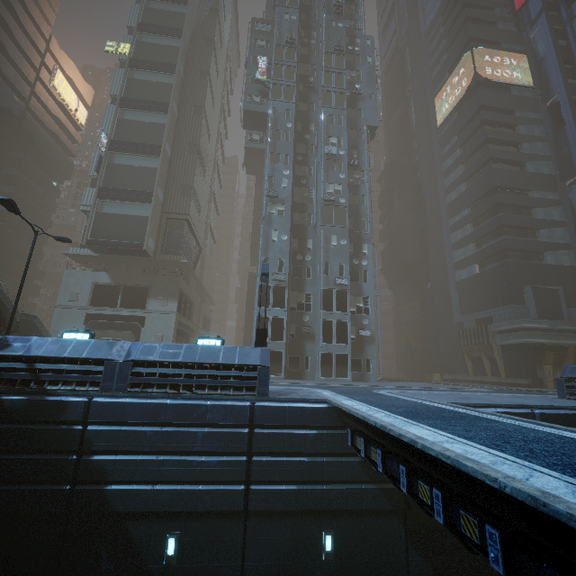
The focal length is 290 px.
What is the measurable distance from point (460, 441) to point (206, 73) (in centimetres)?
4944

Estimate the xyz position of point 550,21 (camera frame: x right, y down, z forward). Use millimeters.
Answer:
(35555, -36165, 39031)

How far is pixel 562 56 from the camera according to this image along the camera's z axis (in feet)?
123

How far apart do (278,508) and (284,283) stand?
1873cm

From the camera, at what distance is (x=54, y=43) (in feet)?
156

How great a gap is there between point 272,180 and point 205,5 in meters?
34.5

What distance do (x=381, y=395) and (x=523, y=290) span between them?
2740 cm

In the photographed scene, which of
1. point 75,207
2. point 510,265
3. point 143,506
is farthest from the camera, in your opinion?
point 75,207

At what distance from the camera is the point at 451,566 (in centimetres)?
1069

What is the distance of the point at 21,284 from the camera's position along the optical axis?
14.2 meters

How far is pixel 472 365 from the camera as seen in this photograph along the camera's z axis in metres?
35.6

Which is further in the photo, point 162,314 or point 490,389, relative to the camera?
point 162,314

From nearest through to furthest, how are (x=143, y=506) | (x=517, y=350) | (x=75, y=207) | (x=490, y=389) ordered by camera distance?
(x=143, y=506)
(x=490, y=389)
(x=517, y=350)
(x=75, y=207)

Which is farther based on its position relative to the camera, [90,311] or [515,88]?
[515,88]

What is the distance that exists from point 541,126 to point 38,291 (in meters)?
78.3

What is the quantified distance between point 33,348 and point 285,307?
1823 cm

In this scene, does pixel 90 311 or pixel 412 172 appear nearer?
pixel 90 311

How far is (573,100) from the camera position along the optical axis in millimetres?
35594

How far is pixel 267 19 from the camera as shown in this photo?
37.8 m

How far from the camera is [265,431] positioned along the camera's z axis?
432 inches

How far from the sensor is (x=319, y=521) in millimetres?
10578

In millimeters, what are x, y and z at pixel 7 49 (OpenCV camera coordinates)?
(-37842, -32133, 38875)

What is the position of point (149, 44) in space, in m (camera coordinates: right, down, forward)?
(-17.40, -30.67, 36.28)
